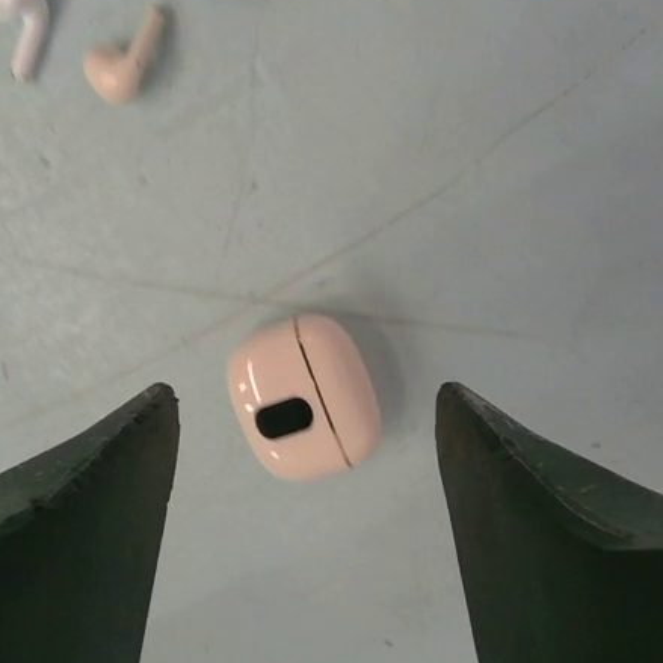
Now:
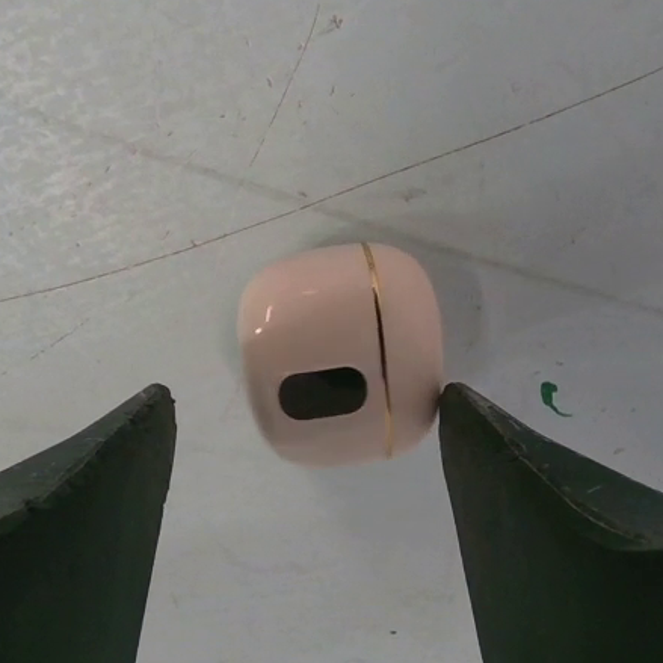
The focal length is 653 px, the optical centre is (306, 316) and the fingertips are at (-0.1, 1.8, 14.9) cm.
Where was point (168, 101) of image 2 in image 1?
[157, 249]
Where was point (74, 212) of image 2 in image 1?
[101, 332]
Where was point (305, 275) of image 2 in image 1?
[260, 342]
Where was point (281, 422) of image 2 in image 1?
[259, 444]
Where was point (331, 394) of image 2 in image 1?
[291, 417]
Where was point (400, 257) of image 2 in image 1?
[321, 321]
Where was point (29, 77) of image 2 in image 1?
[67, 249]
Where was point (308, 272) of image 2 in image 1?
[261, 340]
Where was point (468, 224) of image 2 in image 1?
[365, 296]
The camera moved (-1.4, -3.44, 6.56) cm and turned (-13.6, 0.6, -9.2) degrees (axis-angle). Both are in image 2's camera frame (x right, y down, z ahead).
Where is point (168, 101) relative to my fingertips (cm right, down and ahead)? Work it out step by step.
In image 1: (157, 249)
Lens distortion: small
Without the rotation = (157, 249) rotated by (13.6, -0.6, 9.2) degrees = (167, 60)
Parallax in y = 60 - 101 = -41 px
Pixels from centre = 60 - 316 = -256 px
Depth = (focal length * move down - pixels from centre * move ahead) / parallax = (653 * (-3.44) - (-256) * 6.56) / (-41) = (-2246.32 - (-1679.36)) / (-41) = -566.96 / (-41) = 13.8 cm
Right of the camera = (x - centre x) * depth / focal length = (168 - 306) * 13.8 / 653 = -2.9 cm
Down from the camera = (y - centre y) * depth / focal length = (101 - 316) * 13.8 / 653 = -4.5 cm
Offset = (right, down, depth) - fingertips = (-2.9, -4.5, 13.8) - (-0.1, 1.8, 14.9) = (-2.8, -6.3, -1.1) cm
Would closing now pinch that exact spot? no
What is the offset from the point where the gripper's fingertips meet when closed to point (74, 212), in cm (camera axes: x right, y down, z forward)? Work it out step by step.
In image 1: (101, 332)
Lens distortion: small
Without the rotation = (101, 332) rotated by (13.6, -0.6, 9.2) degrees = (100, 140)
Parallax in y = 140 - 212 = -72 px
Pixels from centre = 140 - 316 = -176 px
Depth = (focal length * move down - pixels from centre * move ahead) / parallax = (653 * (-3.44) - (-176) * 6.56) / (-72) = (-2246.32 - (-1154.56)) / (-72) = -1091.76 / (-72) = 15.2 cm
Right of the camera = (x - centre x) * depth / focal length = (74 - 306) * 15.2 / 653 = -5.4 cm
Down from the camera = (y - centre y) * depth / focal length = (212 - 316) * 15.2 / 653 = -2.4 cm
Offset = (right, down, depth) - fingertips = (-5.4, -2.4, 15.2) - (-0.1, 1.8, 14.9) = (-5.3, -4.2, 0.3) cm
Would closing now pinch that exact spot? no
